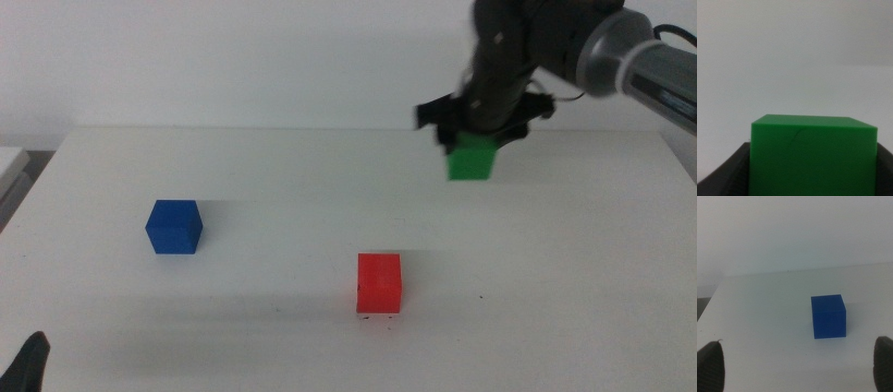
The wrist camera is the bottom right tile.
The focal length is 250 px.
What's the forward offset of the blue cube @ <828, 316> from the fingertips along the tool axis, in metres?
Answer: I'd say 0.234m.
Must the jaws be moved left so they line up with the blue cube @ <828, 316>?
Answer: no
